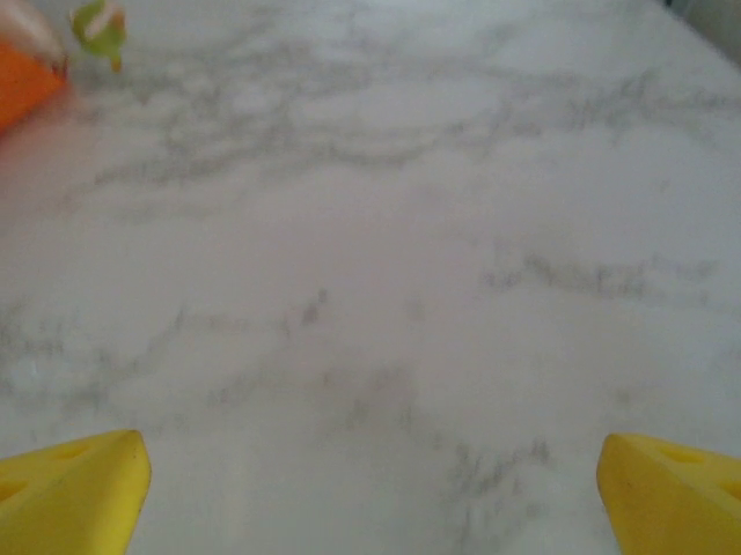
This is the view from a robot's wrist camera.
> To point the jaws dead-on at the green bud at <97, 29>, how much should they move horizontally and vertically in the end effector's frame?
It's 15.8 centimeters to the left and 9.5 centimeters up.
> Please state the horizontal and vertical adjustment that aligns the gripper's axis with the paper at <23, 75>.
Aligning the claw with the paper at <23, 75> in gripper coordinates takes 18.2 centimeters to the left and 7.1 centimeters up.
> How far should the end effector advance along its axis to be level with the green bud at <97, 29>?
It's 22.1 centimeters.
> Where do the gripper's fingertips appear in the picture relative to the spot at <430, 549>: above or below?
In the picture, the gripper's fingertips are above the spot at <430, 549>.
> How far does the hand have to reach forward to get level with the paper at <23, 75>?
The paper at <23, 75> is 18.5 centimeters ahead.
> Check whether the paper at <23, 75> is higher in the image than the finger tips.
Yes.
